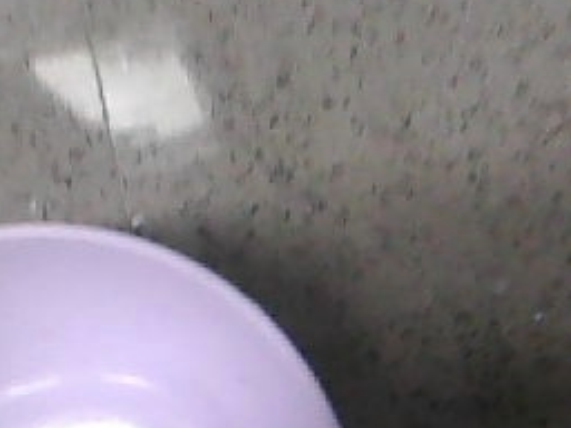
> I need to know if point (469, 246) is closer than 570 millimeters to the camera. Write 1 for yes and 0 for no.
1
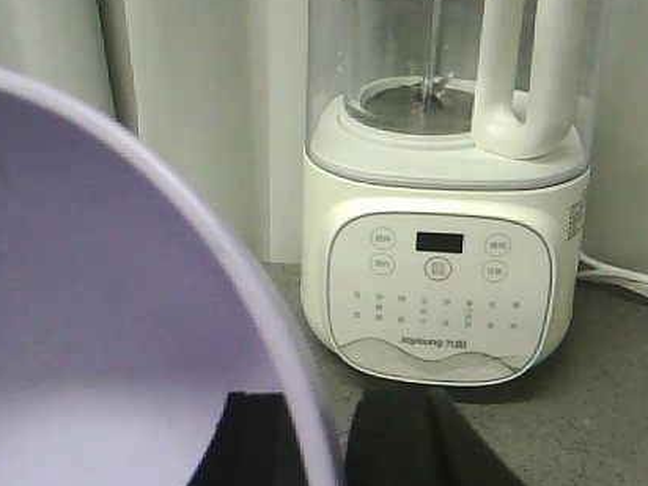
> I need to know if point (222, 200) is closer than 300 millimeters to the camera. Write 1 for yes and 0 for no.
0
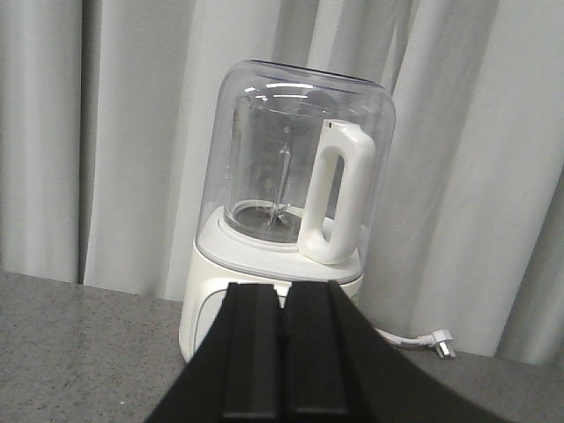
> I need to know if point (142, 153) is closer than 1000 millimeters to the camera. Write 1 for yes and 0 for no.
1
